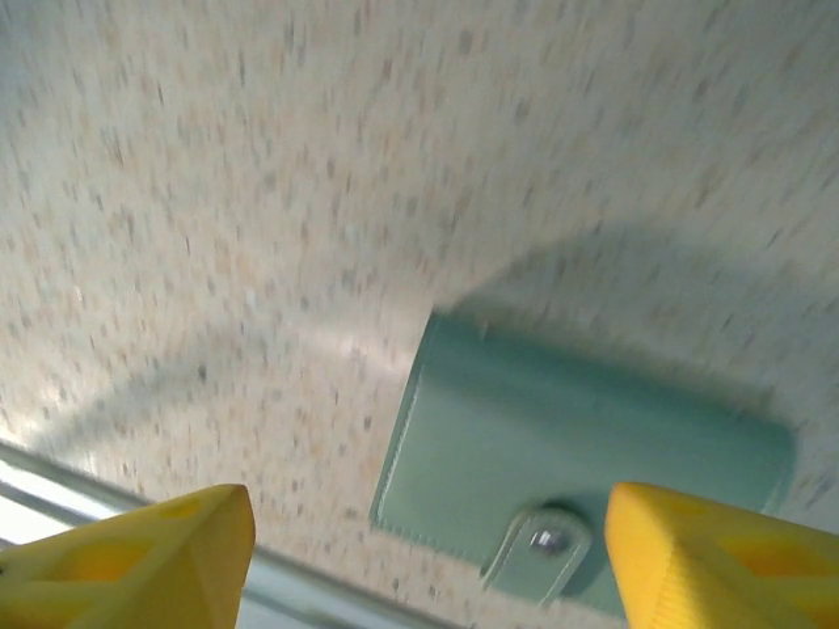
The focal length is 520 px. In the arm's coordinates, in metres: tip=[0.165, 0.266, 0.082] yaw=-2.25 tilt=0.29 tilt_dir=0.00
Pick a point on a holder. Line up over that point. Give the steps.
Holder: at (577, 459)
Where the gripper would land: (465, 390)
Error right in the image: about 0.033 m
Error up in the image: about -0.021 m
Image right, in the arm's axes = (cos(yaw), sin(yaw)) = (cos(-2.25), sin(-2.25)) = (-0.628, -0.778)
Image up, in the arm's axes = (-sin(yaw), cos(yaw)) = (0.778, -0.628)
Move = error right * image right + error up * image up = 0.033 * (-0.628, -0.778) + (-0.021) * (0.778, -0.628) = (-0.037, -0.012) m
New position = tip + move = (0.165, 0.266) + (-0.037, -0.012) = (0.128, 0.254) m
Distance to move = sqrt((-0.037)^2 + (-0.012)^2) = 0.039 m
Lined up to begin with (within 0.02 m)? 0.039 >= 0.02, so no
